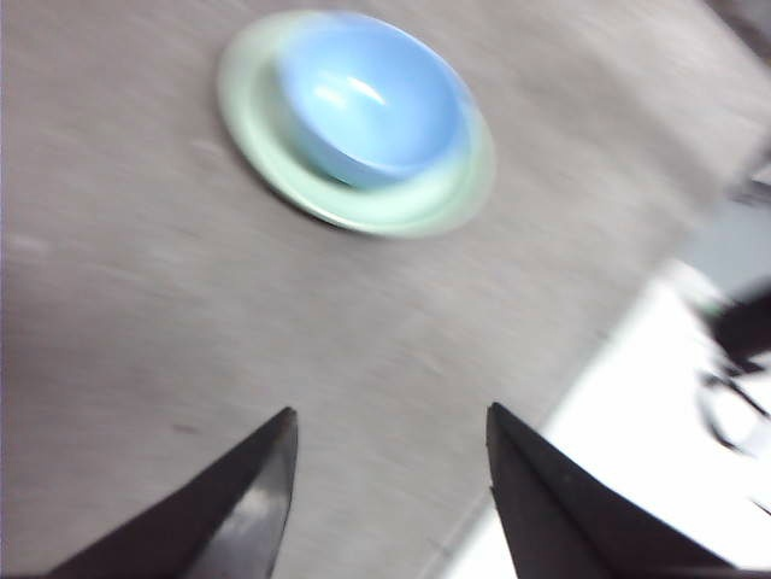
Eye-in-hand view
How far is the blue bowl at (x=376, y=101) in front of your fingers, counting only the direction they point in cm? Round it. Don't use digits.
Thirty-seven centimetres
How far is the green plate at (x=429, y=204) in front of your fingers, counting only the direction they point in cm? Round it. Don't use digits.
Thirty-two centimetres
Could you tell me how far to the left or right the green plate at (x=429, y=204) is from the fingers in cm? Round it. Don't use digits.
Right three centimetres
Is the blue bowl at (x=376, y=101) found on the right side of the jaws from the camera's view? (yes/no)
No
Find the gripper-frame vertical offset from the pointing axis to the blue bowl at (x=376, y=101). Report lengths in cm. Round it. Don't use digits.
Up six centimetres
